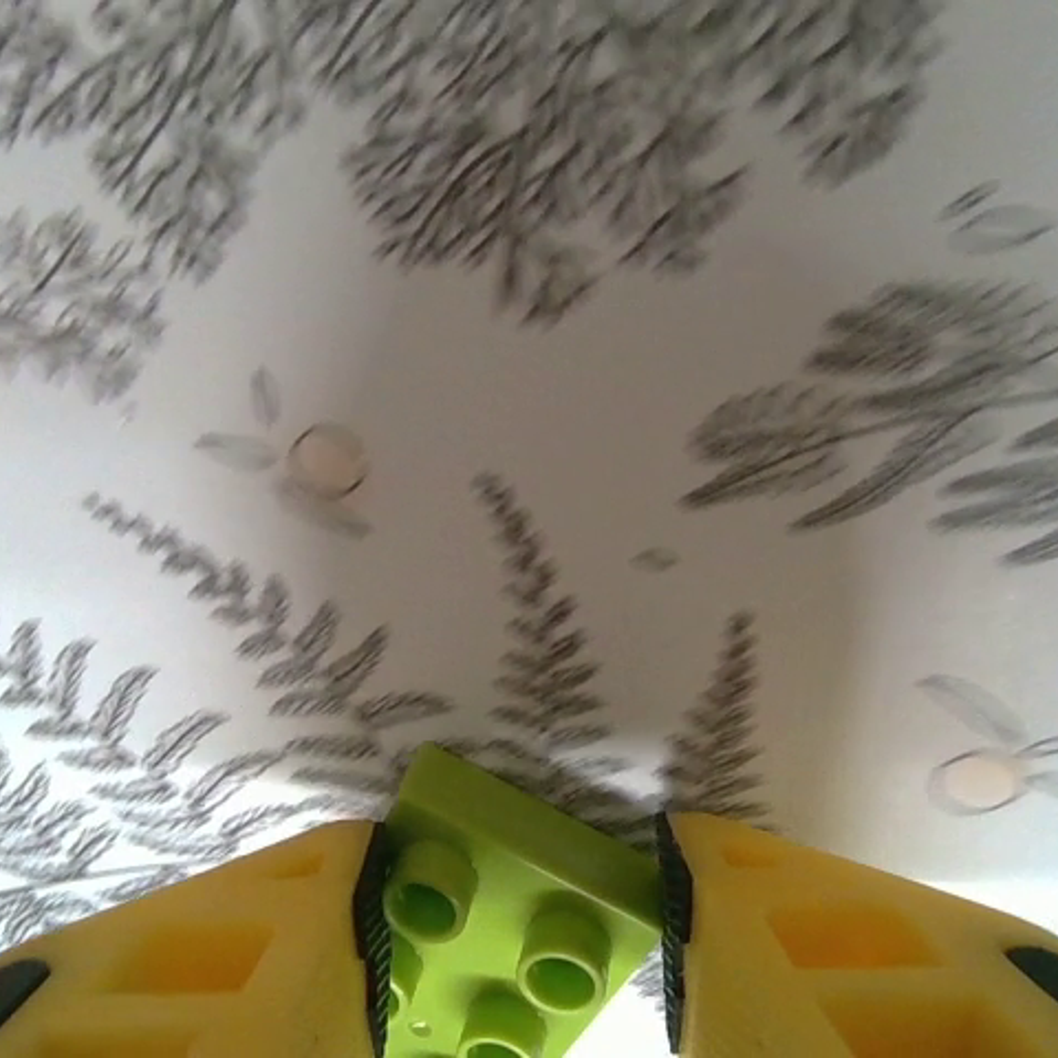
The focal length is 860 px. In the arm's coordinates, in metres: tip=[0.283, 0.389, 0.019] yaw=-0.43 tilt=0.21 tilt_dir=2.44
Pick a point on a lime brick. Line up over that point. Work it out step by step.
Lime brick: pixel (505, 951)
Where the gripper would land: (522, 856)
Gap right in the image: about -0.001 m
Gap up in the image: about -0.012 m
Image right, in the arm's axes = (cos(yaw), sin(yaw)) = (cos(-0.43), sin(-0.43)) = (0.909, -0.417)
Image up, in the arm's axes = (-sin(yaw), cos(yaw)) = (0.417, 0.909)
Move = gap right * image right + gap up * image up = -0.001 * (0.909, -0.417) + (-0.012) * (0.417, 0.909) = (-0.006, -0.010) m
Goal = tip + move = (0.283, 0.389) + (-0.006, -0.010) = (0.277, 0.379) m
Distance to move = sqrt((-0.006)^2 + (-0.010)^2) = 0.012 m
Lined up before the move (within 0.02 m)? 0.012 < 0.02, so yes
